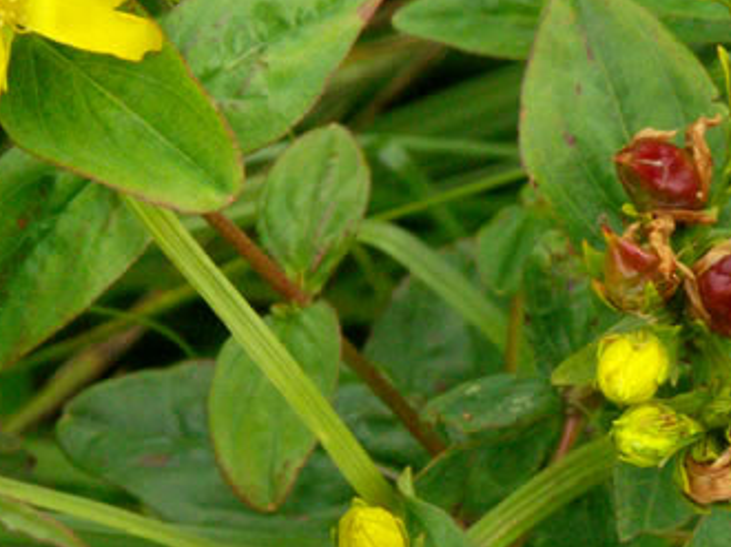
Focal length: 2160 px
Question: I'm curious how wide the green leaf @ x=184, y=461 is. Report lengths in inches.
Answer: 0.5 inches.

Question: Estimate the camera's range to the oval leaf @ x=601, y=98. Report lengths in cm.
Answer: 13.6 centimetres.

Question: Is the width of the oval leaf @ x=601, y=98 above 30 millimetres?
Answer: Nope.

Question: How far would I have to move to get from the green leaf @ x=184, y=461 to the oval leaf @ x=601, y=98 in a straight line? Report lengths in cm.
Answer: 4.4 centimetres.

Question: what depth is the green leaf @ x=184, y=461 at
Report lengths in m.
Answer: 0.159 metres.

